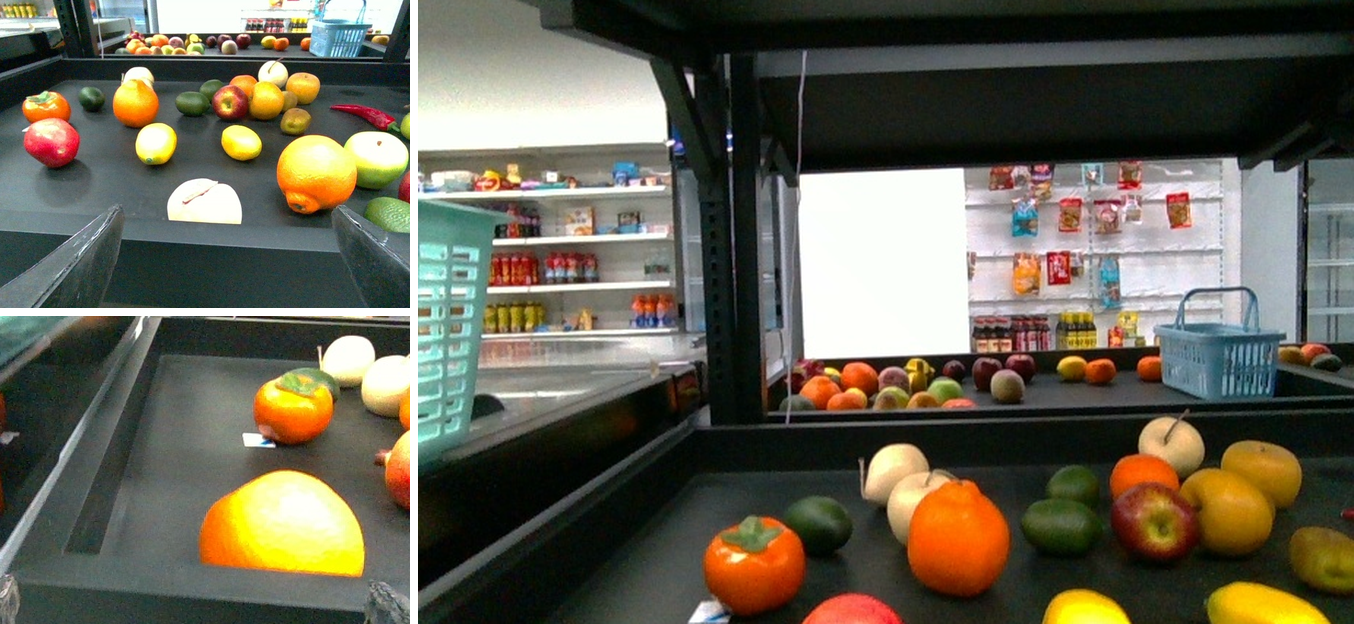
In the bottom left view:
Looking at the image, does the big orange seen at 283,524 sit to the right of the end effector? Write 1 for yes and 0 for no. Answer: 1
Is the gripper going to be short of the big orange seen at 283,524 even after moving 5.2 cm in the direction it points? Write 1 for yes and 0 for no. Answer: 1
